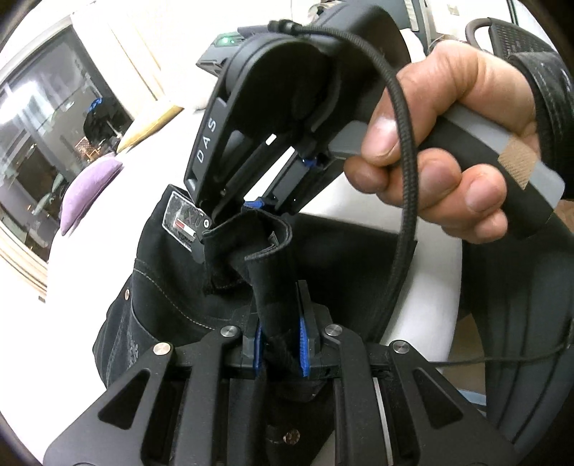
Given the point at (399, 346) and the point at (94, 185), return the one farther from the camera. Return JSON.
Answer: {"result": "point at (94, 185)"}
Tell me the distance between the camera and the point at (272, 292). I need it in cm. Return JSON.
Answer: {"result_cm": 7.3}
What's the depth of the point at (407, 360) in this frame (cm)? Return JSON.
Answer: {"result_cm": 5.5}
Looking at this photo, what's the depth of the point at (327, 330) (cm)? Return JSON.
Answer: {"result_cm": 7.2}
please estimate depth for the point at (192, 348)
I need it in cm. Return JSON.
Answer: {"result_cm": 6.6}
What depth would a depth sensor at the camera report for the point at (263, 270) (cm)? Return JSON.
Answer: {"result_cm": 7.2}
